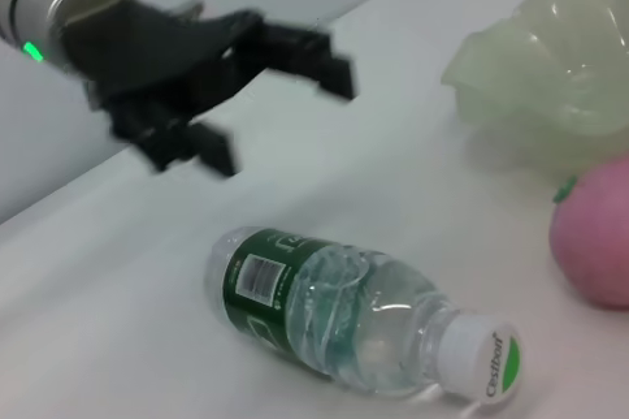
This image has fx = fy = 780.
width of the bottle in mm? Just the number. 61
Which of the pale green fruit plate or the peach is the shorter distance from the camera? peach
